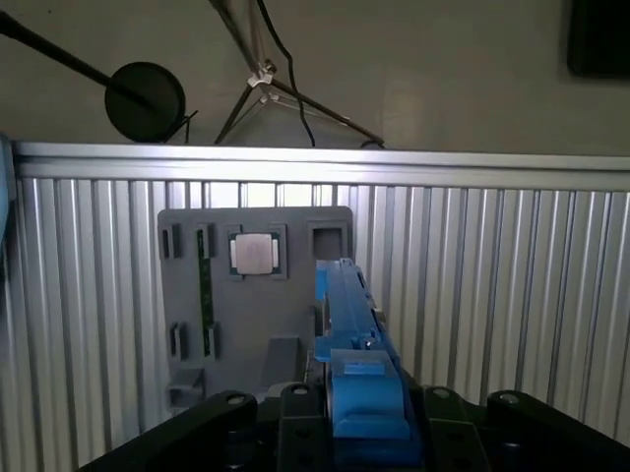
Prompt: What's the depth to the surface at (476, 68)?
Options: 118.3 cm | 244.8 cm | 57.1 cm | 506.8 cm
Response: 118.3 cm

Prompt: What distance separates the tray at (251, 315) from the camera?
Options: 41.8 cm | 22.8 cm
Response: 41.8 cm

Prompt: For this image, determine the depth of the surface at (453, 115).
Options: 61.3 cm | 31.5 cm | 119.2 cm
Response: 119.2 cm

